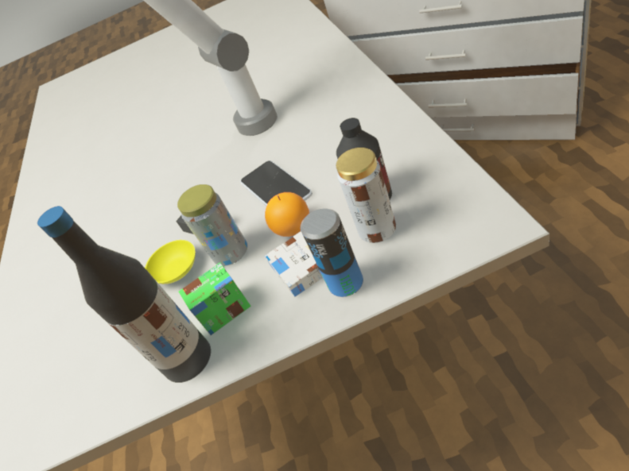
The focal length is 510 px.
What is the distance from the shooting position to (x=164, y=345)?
651 millimetres

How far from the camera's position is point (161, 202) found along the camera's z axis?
102.5cm

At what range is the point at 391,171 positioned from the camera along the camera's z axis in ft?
2.872

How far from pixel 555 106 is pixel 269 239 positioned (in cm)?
126.5

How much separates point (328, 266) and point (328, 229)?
6.2 centimetres

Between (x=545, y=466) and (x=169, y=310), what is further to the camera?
(x=545, y=466)

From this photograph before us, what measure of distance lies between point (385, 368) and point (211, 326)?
0.825m

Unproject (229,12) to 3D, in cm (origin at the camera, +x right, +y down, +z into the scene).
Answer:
(-27.2, -71.4, 162.8)

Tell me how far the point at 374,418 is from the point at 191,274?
0.755 meters

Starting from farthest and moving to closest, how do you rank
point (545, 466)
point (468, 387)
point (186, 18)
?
1. point (468, 387)
2. point (545, 466)
3. point (186, 18)

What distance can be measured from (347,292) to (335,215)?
12.6cm

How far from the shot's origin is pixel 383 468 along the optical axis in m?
1.269

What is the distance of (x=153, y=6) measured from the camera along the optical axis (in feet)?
2.861

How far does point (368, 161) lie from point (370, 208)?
71 mm

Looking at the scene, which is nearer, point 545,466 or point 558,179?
point 545,466

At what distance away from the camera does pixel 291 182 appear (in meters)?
0.926

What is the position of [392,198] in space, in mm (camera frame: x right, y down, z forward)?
(127, -61, 830)

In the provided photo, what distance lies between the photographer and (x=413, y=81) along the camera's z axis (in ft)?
6.604

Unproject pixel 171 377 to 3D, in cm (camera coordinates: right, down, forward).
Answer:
(-19.7, 19.6, 70.3)

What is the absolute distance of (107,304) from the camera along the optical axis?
0.581m

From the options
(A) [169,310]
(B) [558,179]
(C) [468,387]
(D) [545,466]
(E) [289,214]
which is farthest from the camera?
(B) [558,179]

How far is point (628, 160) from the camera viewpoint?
1685 millimetres

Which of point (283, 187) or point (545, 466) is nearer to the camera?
point (283, 187)
